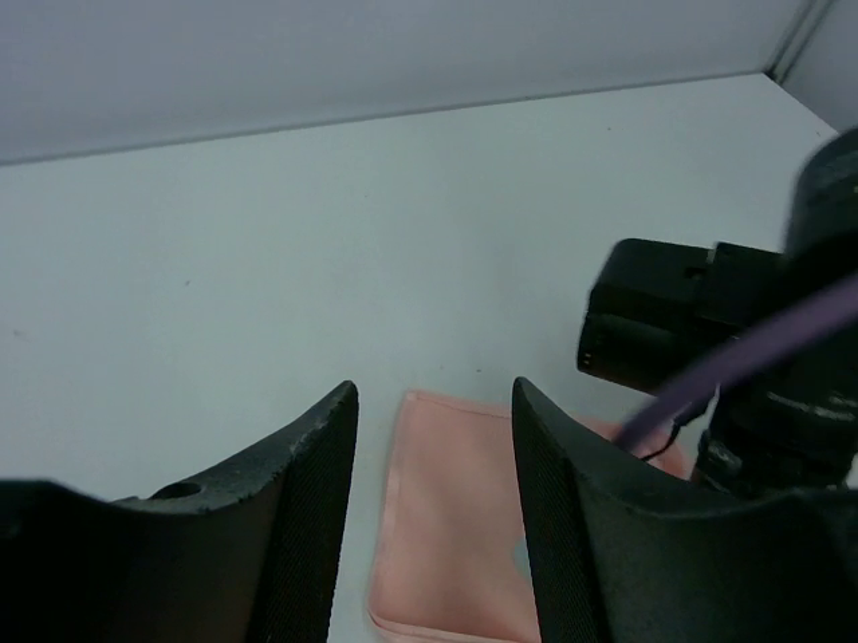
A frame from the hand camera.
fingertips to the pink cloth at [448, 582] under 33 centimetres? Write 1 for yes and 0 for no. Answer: 1
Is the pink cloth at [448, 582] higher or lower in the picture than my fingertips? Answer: lower
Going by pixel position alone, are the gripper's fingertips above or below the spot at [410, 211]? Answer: below
